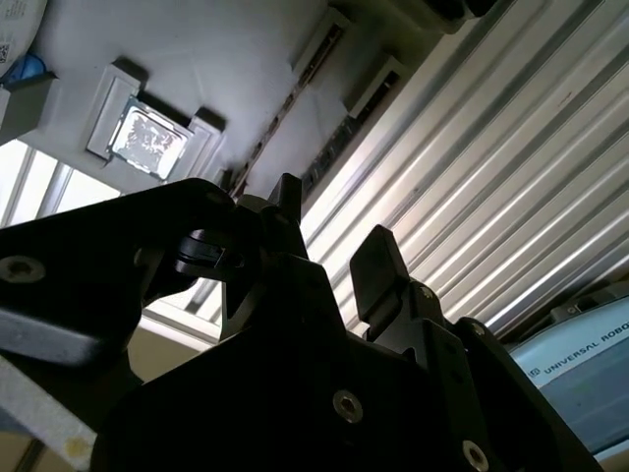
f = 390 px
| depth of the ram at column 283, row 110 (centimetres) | 21.8 |
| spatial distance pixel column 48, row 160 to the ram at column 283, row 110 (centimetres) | 14.8 |
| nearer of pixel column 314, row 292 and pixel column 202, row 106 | pixel column 314, row 292 |
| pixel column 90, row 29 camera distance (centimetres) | 19.3 |
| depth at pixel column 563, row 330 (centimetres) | 29.1 |
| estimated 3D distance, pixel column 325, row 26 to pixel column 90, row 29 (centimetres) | 11.8 |
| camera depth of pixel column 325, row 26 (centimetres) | 18.2 |
